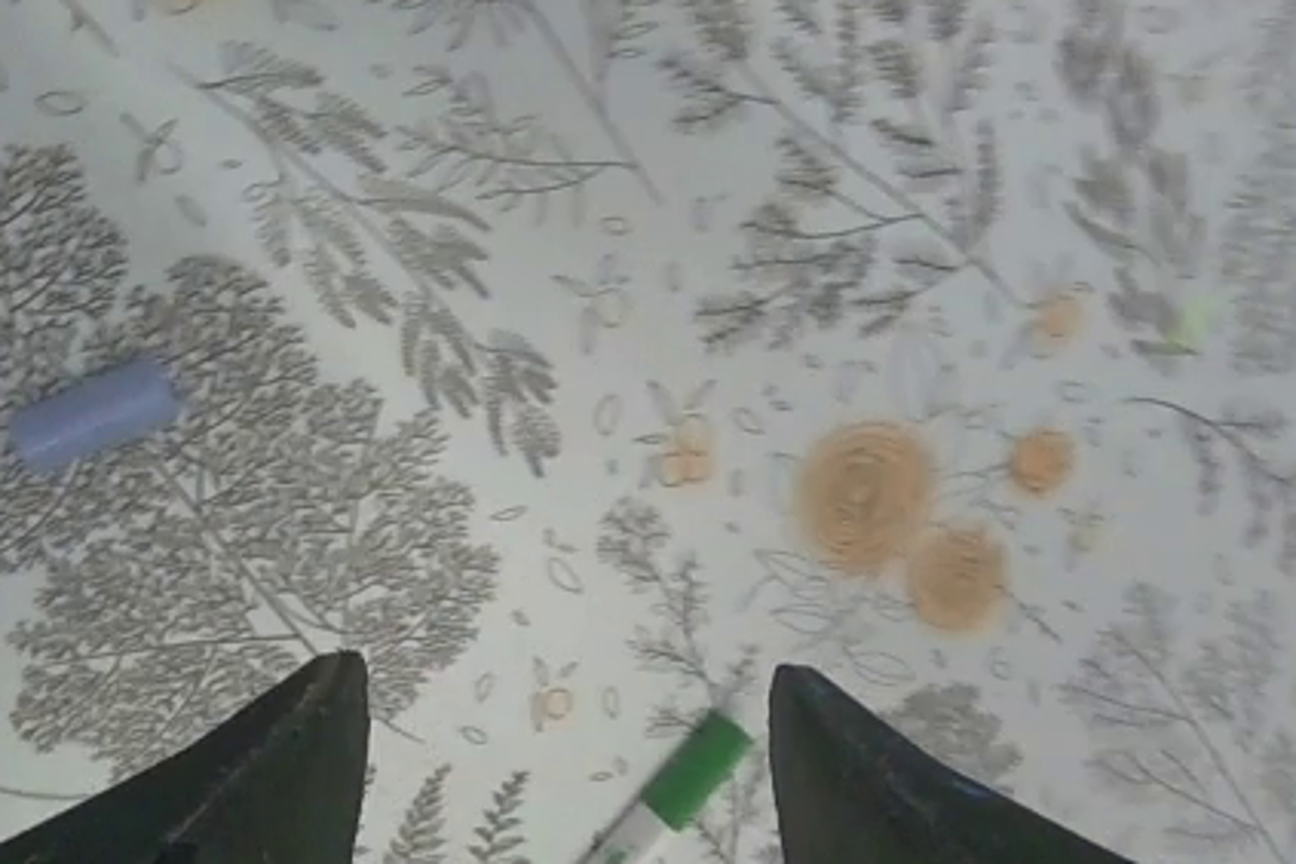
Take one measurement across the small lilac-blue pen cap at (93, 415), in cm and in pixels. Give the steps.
Actual size ≈ 3.1 cm
Endpoints: (16, 449), (168, 384)
Size in the image = √((168 - 16)² + (449 - 384)²) = 165 px
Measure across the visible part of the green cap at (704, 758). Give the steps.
Actual size ≈ 2.9 cm
Endpoints: (660, 815), (732, 724)
Size in the image = √((732 - 660)² + (815 - 724)²) = 116 px
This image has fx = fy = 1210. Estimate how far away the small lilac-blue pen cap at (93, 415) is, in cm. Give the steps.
Depth = focal length · actual size / size in the image = 1210 · 3.1 / 165 = 22.7 cm
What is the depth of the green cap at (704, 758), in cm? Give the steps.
Depth = focal length · actual size / size in the image = 1210 · 2.9 / 116 = 30.2 cm
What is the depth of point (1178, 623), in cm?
35.6
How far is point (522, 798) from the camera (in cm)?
29.4
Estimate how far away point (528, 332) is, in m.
0.263
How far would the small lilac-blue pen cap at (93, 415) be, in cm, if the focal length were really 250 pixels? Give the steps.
Depth = focal length · actual size / size in the image = 250 · 3.1 / 165 = 4.7 cm
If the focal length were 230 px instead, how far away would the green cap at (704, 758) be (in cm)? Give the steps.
Depth = focal length · actual size / size in the image = 230 · 2.9 / 116 = 5.8 cm
